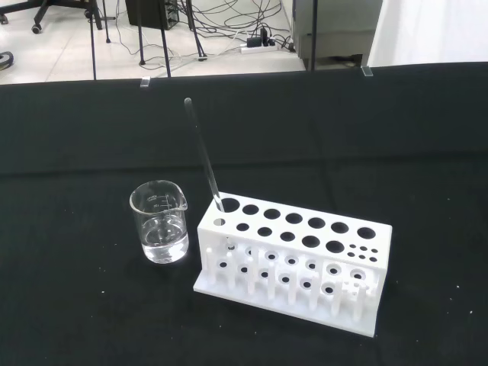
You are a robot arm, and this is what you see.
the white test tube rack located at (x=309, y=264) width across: 13.2cm
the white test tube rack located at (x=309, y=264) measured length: 22.7cm
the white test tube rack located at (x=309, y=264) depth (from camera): 56.0cm
